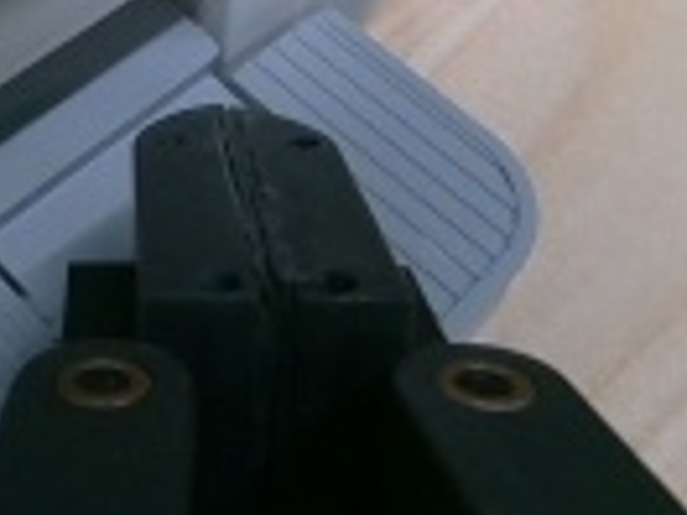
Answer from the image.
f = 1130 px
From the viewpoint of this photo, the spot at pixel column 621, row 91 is 15.0 centimeters away.
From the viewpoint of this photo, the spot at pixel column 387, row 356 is 8.1 centimeters away.
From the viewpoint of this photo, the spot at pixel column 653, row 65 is 15.3 centimeters away.
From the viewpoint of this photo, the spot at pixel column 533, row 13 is 15.5 centimeters away.
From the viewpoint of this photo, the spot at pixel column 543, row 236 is 13.7 centimeters away.
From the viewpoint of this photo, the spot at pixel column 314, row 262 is 8.4 centimeters away.
